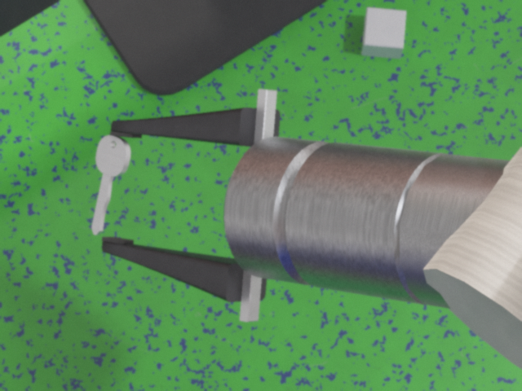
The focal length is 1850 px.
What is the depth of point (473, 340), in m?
1.34
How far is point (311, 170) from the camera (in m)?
0.87
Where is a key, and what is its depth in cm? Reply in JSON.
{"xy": [110, 168], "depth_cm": 98.4}
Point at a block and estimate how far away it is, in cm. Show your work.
Location: (383, 32)
Opposite edges: (381, 56), (386, 9)
Size in the image = √((386 - 381)² + (56 - 9)²) = 47 px
Actual size ≈ 3.6 cm
Distance = focal length × actual size / size in the image = 1850 × 3.6 / 47 = 141.7 cm
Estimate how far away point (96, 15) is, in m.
1.38
